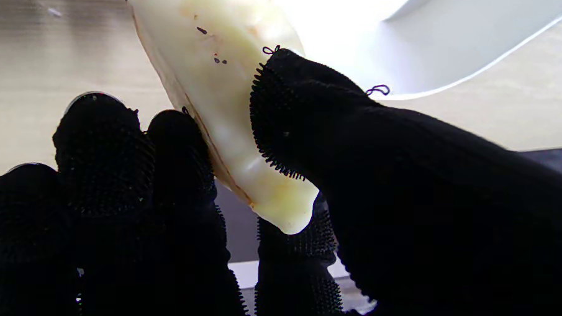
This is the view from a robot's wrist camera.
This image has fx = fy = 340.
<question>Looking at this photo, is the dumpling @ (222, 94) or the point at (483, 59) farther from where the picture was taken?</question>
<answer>The point at (483, 59) is farther.</answer>
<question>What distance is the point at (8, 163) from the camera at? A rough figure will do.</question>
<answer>Depth: 0.25 metres.</answer>
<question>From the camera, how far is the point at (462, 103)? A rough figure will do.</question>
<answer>Approximately 0.37 metres.</answer>
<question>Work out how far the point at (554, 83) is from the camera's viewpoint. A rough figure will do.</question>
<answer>0.38 metres, roughly.</answer>
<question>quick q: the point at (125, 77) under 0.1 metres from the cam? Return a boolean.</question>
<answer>False</answer>
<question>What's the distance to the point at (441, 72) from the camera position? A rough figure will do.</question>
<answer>Close to 0.19 metres.</answer>
